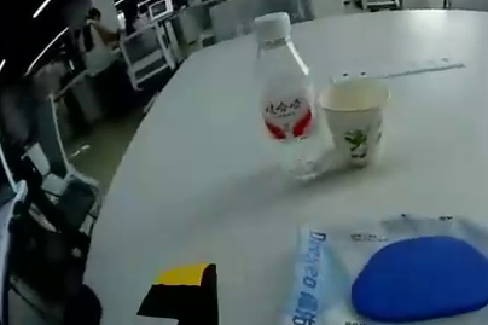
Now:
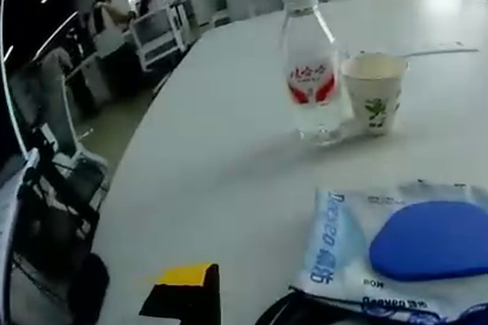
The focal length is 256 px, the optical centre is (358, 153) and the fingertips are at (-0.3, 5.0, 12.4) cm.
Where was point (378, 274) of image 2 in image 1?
[361, 316]
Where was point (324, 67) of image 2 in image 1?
[299, 101]
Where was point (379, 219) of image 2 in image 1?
[362, 258]
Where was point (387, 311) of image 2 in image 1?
out of view
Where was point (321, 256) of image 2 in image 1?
[303, 299]
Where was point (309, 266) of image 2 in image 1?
[290, 310]
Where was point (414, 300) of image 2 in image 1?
out of view
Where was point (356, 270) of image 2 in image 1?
[338, 312]
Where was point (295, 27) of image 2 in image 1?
[267, 59]
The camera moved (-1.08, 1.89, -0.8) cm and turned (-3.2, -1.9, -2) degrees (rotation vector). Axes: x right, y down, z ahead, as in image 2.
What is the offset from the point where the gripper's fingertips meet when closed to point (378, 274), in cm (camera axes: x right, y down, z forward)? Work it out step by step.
In image 1: (361, 316)
Lens distortion: too large to triangulate
Depth by eye ≈ 16.2 cm
Right of the camera ≈ 1.4 cm
Down from the camera ≈ 8.4 cm
Offset = (right, down, depth) − fingertips = (1.4, 8.4, 16.2) − (-0.3, 5.0, 12.4) = (1.7, 3.4, 3.8) cm
Between the fingers? no
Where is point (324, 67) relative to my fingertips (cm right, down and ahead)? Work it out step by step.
In image 1: (299, 101)
Lens distortion: too large to triangulate
Depth by eye ≈ 22.4 cm
Right of the camera ≈ -3.2 cm
Down from the camera ≈ -7.9 cm
Offset = (right, down, depth) − fingertips = (-3.2, -7.9, 22.4) − (-0.3, 5.0, 12.4) = (-2.9, -12.9, 10.0) cm
Between the fingers? no
